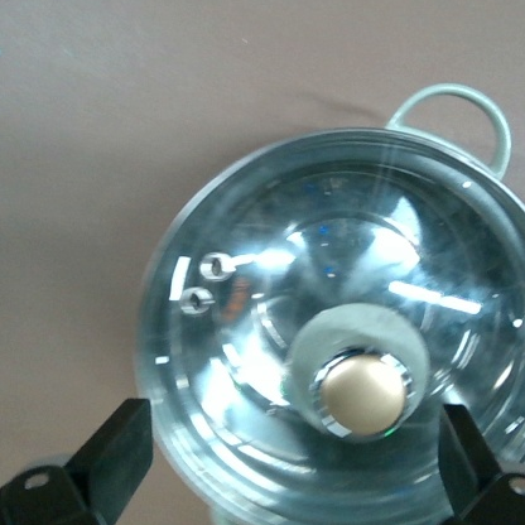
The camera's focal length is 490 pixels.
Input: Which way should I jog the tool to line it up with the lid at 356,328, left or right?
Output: Right.
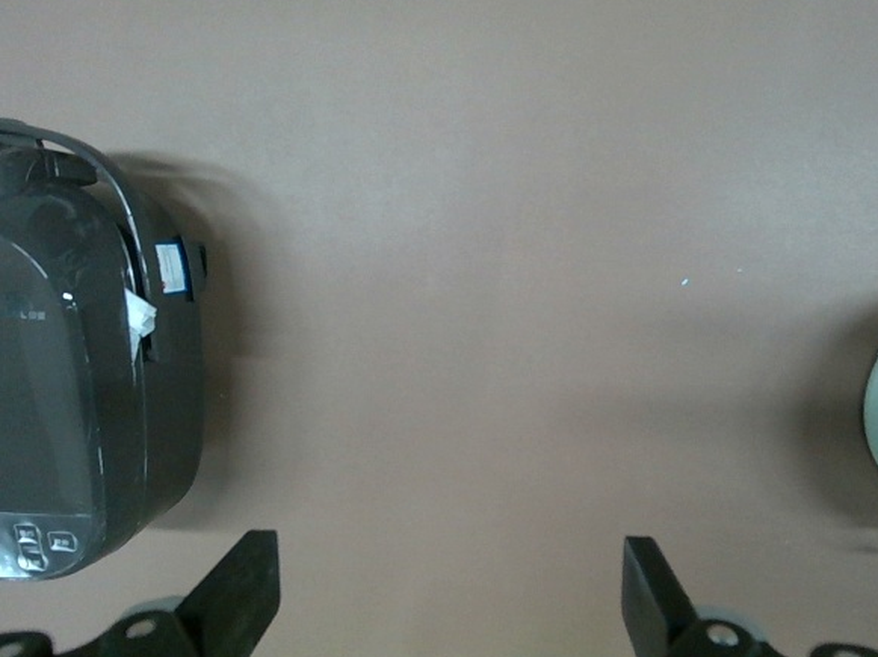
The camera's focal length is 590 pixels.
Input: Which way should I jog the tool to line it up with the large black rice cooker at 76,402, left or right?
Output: Left.
